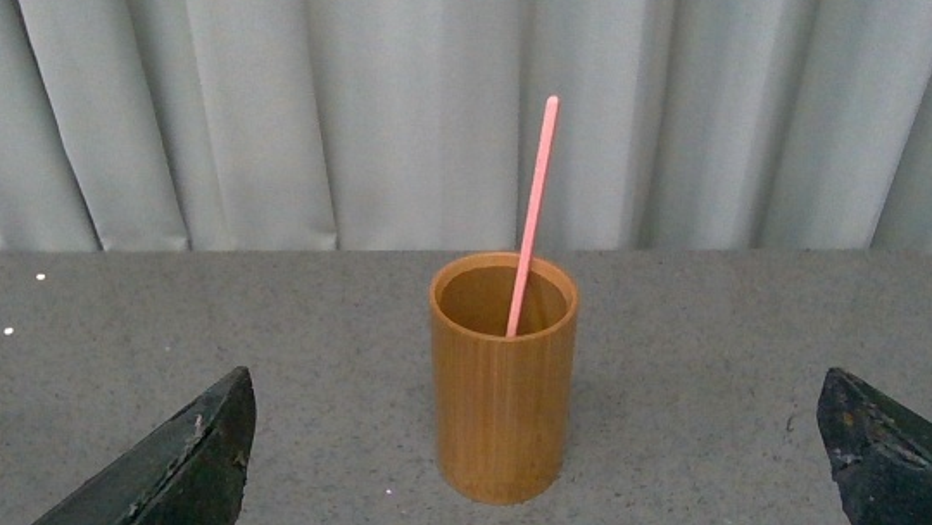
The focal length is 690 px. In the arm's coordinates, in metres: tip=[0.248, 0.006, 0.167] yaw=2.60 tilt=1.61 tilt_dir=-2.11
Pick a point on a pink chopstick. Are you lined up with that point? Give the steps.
Pink chopstick: pixel (553, 102)
Spot straight below the gripper: below the image
Offset right in the image ≈ 0.039 m
Offset up in the image ≈ 0.308 m
Image right, in the arm's axes = (cos(yaw), sin(yaw)) = (cos(2.60), sin(2.60)) = (-0.857, 0.516)
Image up, in the arm's axes = (-sin(yaw), cos(yaw)) = (-0.516, -0.857)
Move = offset right * image right + offset up * image up = 0.039 * (-0.857, 0.516) + 0.308 * (-0.516, -0.857) = (-0.192, -0.244) m
Target = tip + move = (0.248, 0.006) + (-0.192, -0.244) = (0.056, -0.238) m
Distance to move = sqrt((-0.192)^2 + (-0.244)^2) = 0.310 m
Lined up (within 0.02 m)? 0.310 >= 0.02, so no
